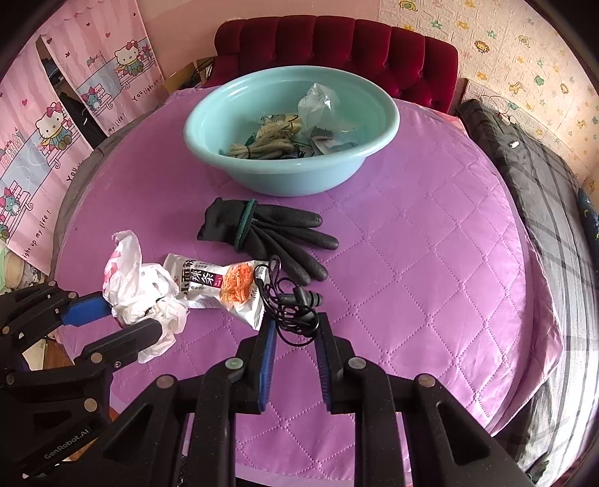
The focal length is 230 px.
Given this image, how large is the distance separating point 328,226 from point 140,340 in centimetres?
22.3

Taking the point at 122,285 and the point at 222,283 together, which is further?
the point at 222,283

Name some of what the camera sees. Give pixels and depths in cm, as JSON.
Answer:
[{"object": "black earphones", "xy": [295, 304], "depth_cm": 11.4}]

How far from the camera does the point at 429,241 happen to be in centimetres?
24.4

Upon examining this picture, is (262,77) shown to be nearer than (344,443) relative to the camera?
No

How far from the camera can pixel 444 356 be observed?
190 millimetres

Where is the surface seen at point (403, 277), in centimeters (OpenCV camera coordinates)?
(11.7, 1.8, 23.1)

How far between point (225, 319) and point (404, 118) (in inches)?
18.13

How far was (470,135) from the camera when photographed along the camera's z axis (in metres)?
0.807

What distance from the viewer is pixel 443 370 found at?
0.184m

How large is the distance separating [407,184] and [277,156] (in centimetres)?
18.2

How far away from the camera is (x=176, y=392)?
2.47 inches

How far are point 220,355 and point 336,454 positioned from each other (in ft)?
0.529

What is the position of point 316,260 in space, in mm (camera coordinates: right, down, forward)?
(21, 0, 231)

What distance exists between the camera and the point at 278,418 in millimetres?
188

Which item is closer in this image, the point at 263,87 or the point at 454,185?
the point at 454,185

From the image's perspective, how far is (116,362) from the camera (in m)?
0.086

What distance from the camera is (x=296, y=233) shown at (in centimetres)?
24.0
